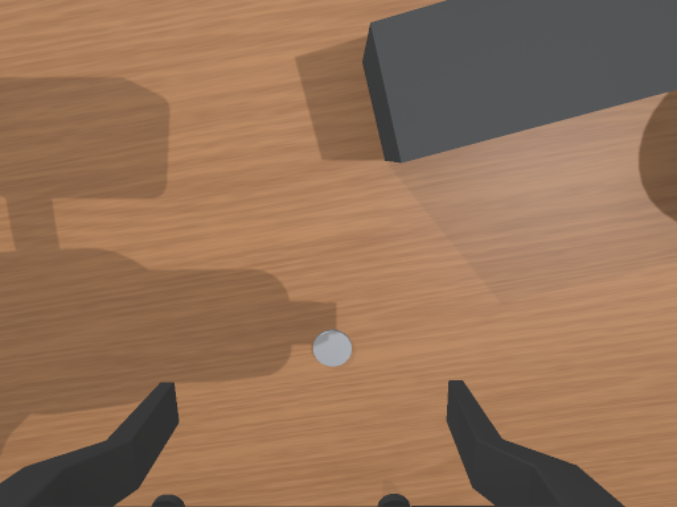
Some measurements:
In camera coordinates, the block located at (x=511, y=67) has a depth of 11.5 cm.
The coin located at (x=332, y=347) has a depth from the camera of 18.8 cm.
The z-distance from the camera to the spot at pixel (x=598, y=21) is 11.2 cm.
